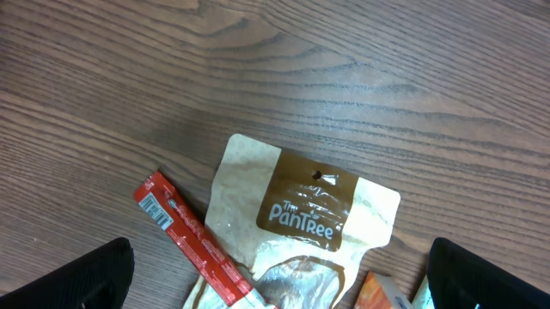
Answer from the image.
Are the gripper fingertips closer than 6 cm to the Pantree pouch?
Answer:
nope
